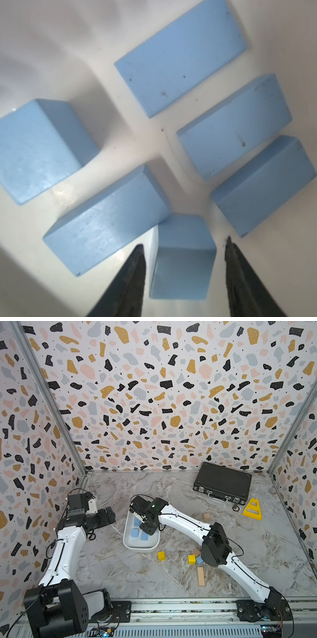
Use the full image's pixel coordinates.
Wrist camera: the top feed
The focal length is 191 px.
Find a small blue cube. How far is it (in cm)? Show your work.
Position in the image: (183, 265)
Endpoints: (156, 255), (214, 262)
Span in the image = √((214 - 156)² + (262 - 255)²) = 58 px
Physical span ≈ 2.8 cm
Depth = focal length · physical span / span in the image = 191 · 2.8 / 58 = 9.2 cm
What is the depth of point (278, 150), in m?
0.113
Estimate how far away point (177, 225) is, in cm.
10.8
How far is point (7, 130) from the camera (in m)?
0.076
